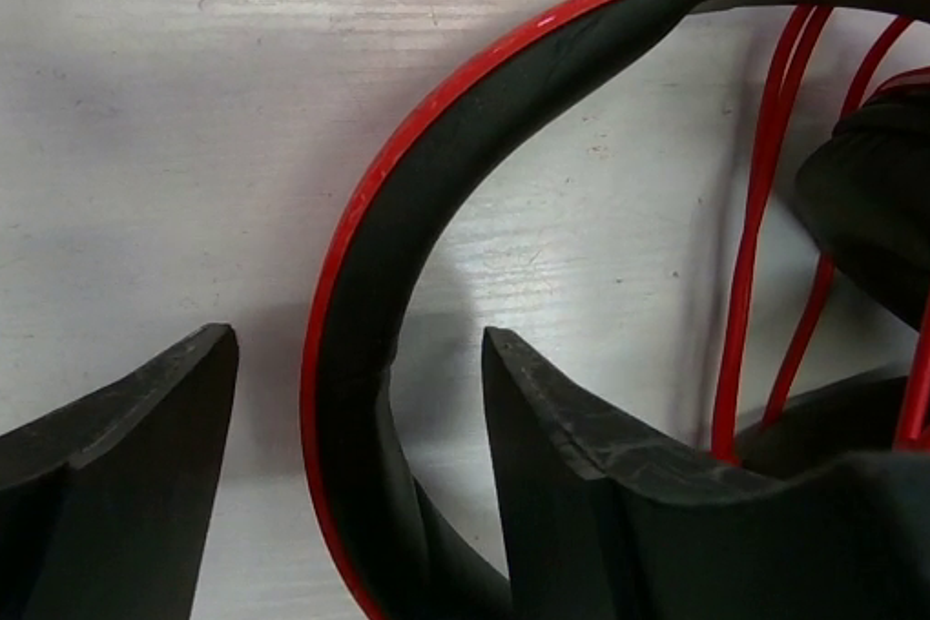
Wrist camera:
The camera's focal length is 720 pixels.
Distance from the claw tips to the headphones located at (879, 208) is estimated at 10.0 centimetres.
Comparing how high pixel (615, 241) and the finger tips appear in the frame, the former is higher.
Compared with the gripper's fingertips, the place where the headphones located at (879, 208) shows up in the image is higher.
